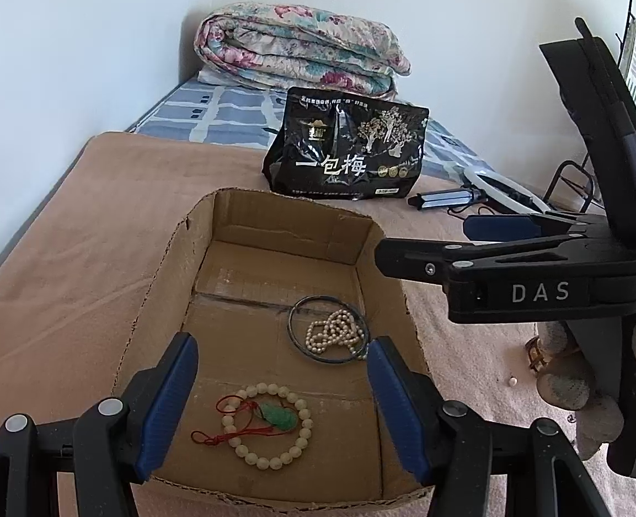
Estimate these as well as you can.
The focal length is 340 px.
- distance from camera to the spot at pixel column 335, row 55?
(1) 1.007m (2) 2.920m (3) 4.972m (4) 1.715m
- (1) 1.007m
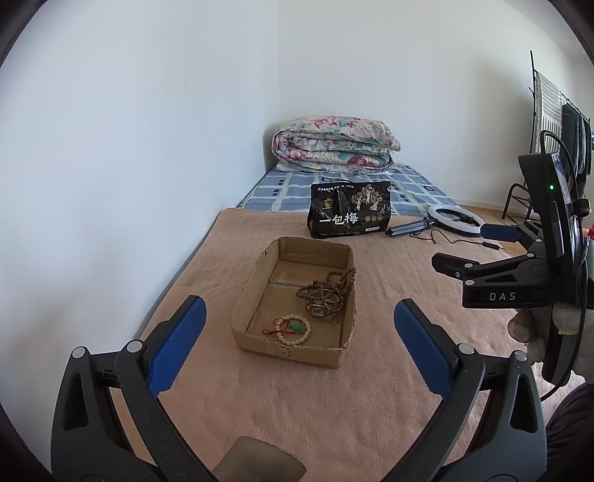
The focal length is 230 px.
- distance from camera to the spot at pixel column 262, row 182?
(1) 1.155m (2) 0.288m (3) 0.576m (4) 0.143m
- (1) 1.155m
